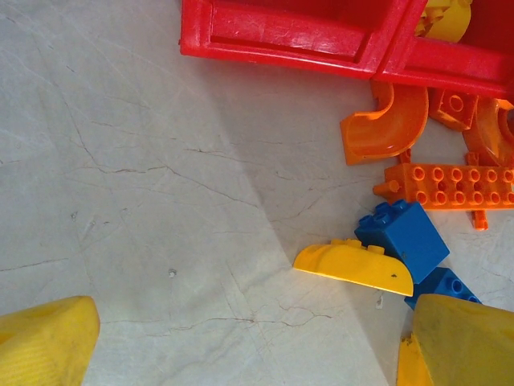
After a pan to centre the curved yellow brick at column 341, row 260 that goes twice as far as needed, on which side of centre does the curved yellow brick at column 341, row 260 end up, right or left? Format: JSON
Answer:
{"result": "left"}
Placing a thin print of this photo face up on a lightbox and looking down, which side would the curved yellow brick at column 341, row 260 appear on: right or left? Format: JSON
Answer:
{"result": "right"}
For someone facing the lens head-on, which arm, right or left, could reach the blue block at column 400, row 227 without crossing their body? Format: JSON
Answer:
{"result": "left"}
